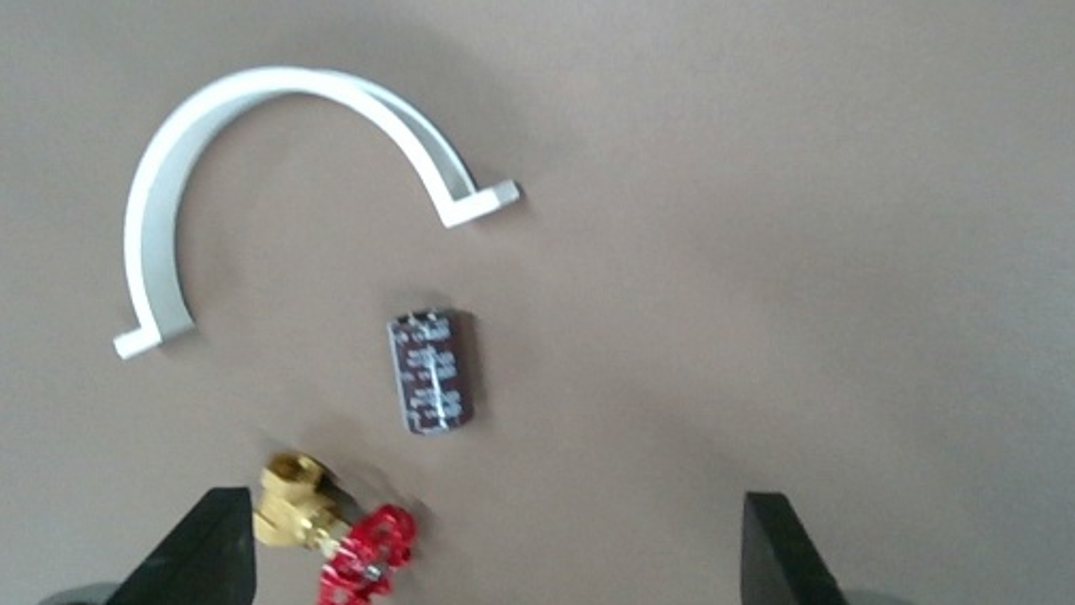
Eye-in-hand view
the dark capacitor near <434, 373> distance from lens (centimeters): 33.6
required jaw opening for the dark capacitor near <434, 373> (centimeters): 2.7
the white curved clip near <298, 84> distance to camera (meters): 0.340
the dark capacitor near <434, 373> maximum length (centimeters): 5.2
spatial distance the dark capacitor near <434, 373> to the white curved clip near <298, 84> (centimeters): 13.1
